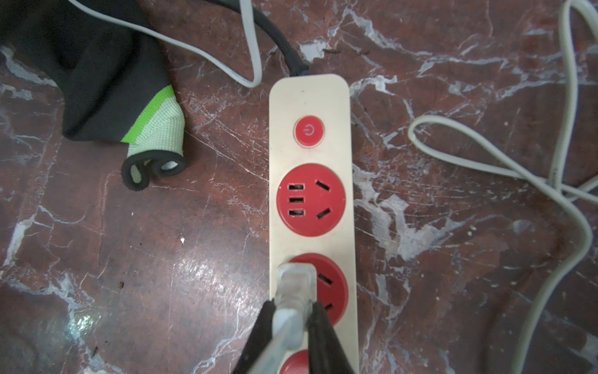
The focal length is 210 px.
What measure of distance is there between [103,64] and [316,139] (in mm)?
159

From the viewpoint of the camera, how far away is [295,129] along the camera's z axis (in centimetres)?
11.9

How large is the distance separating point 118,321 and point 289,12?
0.803ft

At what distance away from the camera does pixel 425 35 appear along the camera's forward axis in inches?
5.84

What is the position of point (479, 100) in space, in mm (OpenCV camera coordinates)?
(116, -52, 142)

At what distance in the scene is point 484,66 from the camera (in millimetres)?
143

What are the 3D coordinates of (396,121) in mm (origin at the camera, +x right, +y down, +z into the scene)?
(65, -41, 145)

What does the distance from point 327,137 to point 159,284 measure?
15.0 cm

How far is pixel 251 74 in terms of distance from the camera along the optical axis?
0.511 ft

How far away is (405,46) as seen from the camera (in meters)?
0.149

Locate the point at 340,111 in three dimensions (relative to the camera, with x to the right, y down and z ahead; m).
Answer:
(0.022, -0.039, 0.119)

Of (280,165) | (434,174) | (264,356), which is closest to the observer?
(264,356)

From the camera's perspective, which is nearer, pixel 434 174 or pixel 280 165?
pixel 280 165

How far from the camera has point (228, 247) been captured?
0.478ft

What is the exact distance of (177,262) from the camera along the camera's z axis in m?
0.148

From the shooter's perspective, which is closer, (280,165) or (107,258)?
(280,165)

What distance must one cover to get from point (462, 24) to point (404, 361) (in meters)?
0.206

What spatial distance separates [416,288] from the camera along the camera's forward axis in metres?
0.134

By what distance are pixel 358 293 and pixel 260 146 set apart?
11.2cm

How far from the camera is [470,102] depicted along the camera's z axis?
0.142 meters

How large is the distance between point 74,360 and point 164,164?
150 mm

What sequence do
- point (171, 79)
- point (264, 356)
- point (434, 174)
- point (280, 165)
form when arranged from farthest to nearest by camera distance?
1. point (171, 79)
2. point (434, 174)
3. point (280, 165)
4. point (264, 356)
